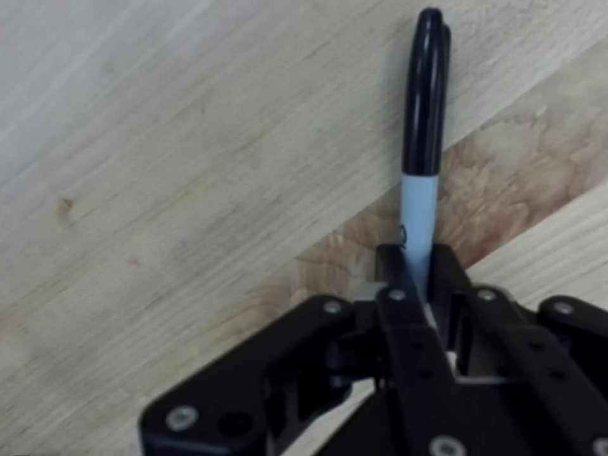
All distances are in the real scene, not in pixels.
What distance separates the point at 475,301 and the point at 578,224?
7.2cm

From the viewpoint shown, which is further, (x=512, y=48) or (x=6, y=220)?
(x=6, y=220)

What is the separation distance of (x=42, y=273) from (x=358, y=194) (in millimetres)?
124

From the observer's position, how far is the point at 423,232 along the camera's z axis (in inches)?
6.12

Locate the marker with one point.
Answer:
(423,152)

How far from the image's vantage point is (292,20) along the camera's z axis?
0.502ft

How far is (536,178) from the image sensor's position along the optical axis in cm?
16.2

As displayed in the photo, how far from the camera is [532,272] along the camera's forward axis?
0.171 m

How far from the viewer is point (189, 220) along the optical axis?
17.5 cm

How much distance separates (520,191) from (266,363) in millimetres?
116

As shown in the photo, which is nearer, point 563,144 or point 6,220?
point 563,144

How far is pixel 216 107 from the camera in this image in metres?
0.163

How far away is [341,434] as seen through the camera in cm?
8.3

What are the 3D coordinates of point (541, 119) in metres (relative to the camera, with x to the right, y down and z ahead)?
(0.082, -0.038, 0.156)

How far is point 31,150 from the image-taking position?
17.1 cm

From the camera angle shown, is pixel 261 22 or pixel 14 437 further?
pixel 14 437

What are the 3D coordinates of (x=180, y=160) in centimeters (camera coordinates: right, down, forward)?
(-4.4, -2.4, 16.9)
